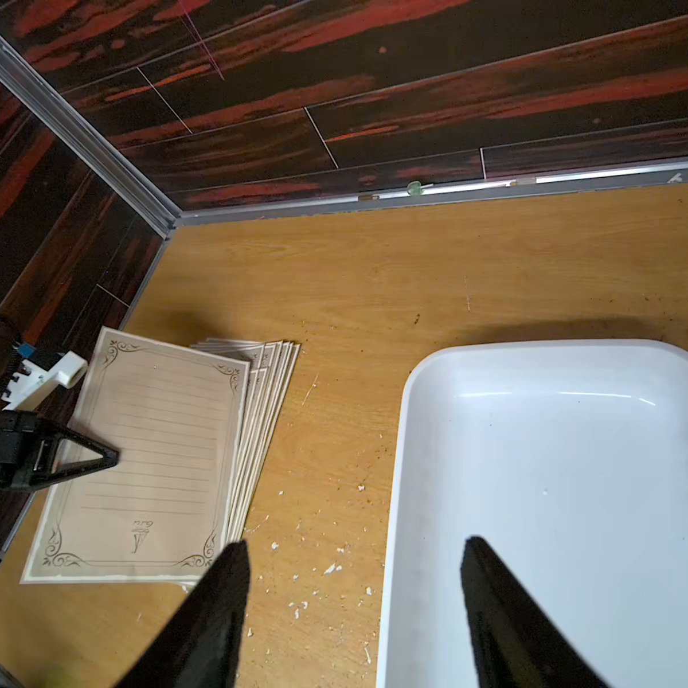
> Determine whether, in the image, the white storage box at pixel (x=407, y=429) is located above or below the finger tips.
Above.
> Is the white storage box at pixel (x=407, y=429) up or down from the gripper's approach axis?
Down.
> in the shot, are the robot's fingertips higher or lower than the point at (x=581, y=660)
Higher.
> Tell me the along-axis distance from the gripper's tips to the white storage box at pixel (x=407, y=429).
23.2 centimeters.
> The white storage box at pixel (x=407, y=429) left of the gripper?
No.
